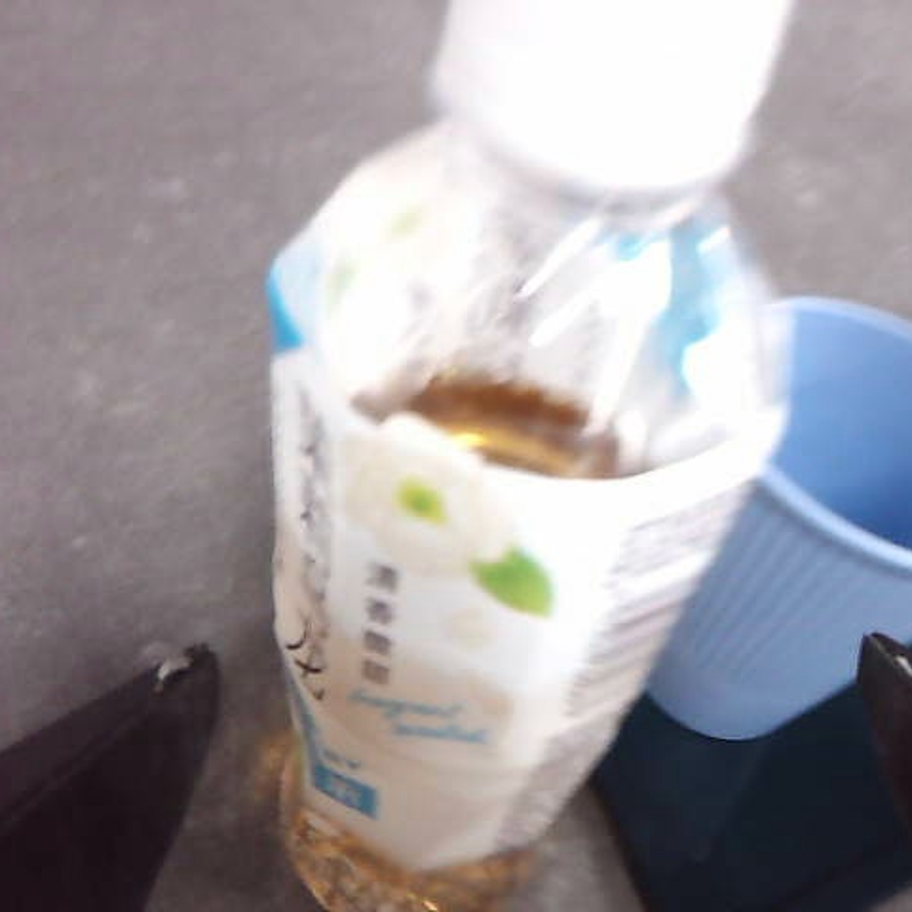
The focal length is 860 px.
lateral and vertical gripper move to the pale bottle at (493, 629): 0.7cm left, then 1.3cm up
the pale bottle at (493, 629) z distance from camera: 10.7cm
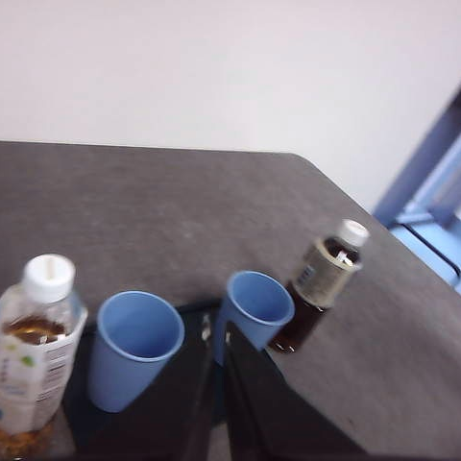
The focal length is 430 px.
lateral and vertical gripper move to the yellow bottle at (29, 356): 13.3cm left, then 11.8cm down
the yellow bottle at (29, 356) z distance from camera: 30.5cm
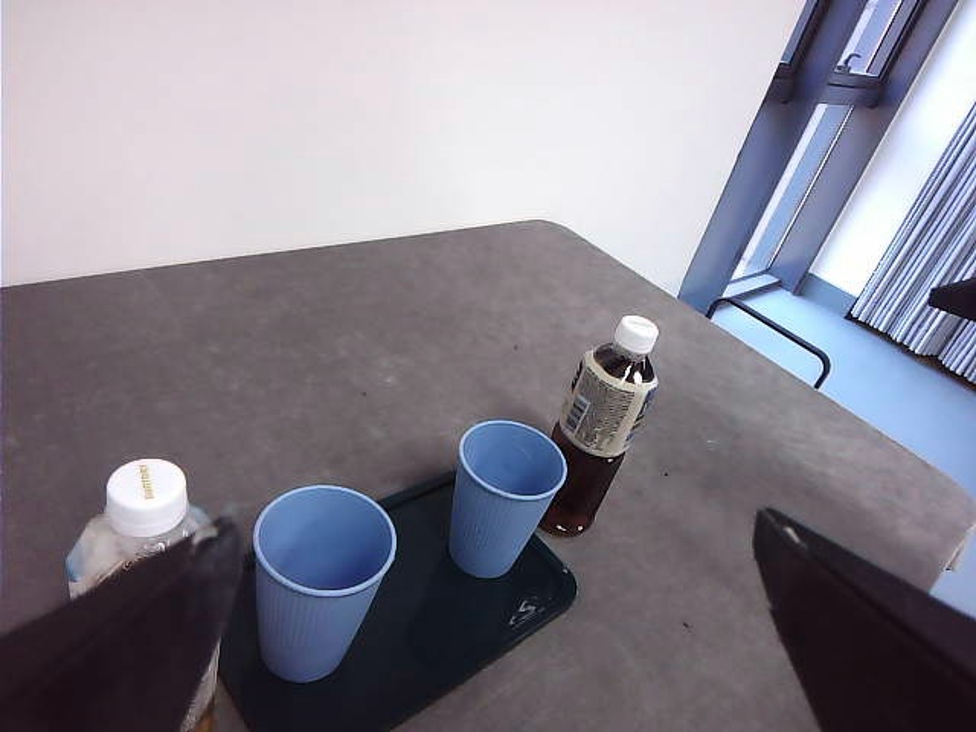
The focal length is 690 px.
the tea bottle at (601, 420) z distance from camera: 55.3cm
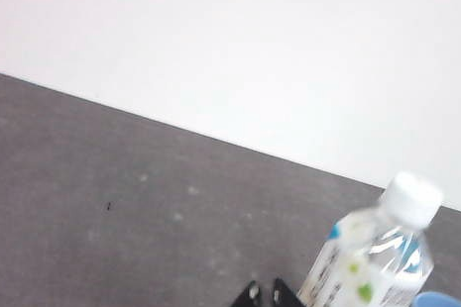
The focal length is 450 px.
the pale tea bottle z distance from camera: 25.4cm
